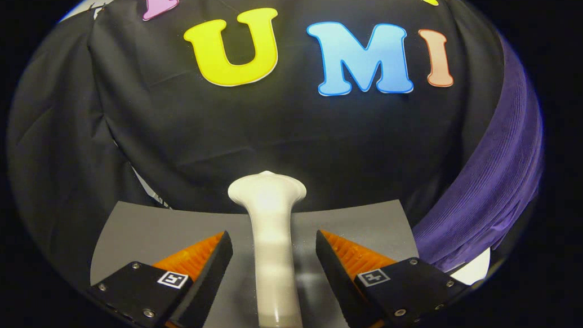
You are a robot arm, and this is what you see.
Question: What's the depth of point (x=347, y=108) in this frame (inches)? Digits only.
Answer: 21.9

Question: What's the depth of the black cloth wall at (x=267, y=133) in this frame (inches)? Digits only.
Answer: 24.0

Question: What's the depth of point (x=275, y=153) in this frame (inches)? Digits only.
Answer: 26.0

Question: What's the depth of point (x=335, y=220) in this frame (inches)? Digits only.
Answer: 8.3

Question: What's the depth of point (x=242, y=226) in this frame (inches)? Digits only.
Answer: 8.5

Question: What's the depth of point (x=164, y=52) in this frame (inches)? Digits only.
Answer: 14.1

